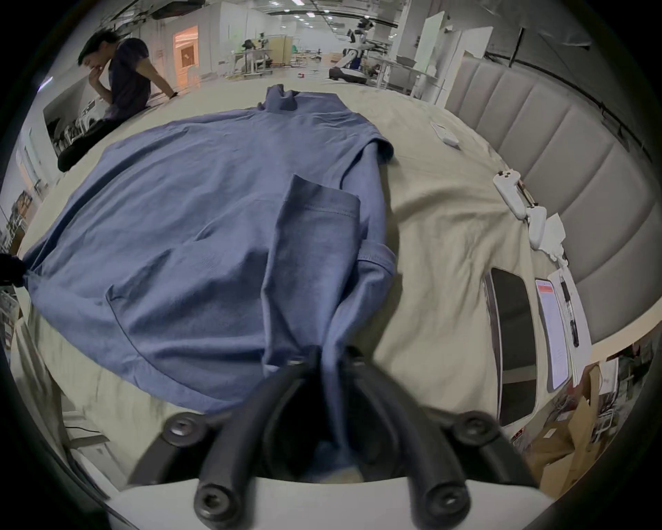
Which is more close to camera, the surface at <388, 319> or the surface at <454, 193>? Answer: surface at <388, 319>
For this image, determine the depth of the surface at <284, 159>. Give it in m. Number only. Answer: 0.208
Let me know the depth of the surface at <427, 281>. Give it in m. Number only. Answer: 0.158
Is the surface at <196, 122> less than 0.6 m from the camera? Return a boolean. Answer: true
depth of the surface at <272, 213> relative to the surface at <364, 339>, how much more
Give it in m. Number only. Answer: 0.021
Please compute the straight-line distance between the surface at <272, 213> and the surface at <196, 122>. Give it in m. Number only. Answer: 0.356
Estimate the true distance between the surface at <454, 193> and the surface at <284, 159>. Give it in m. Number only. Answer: 0.232
